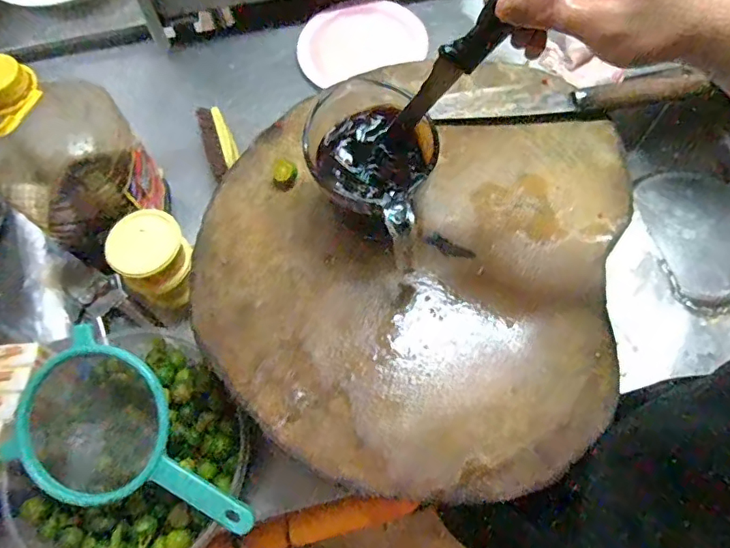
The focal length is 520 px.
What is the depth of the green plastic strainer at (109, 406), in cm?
51.9
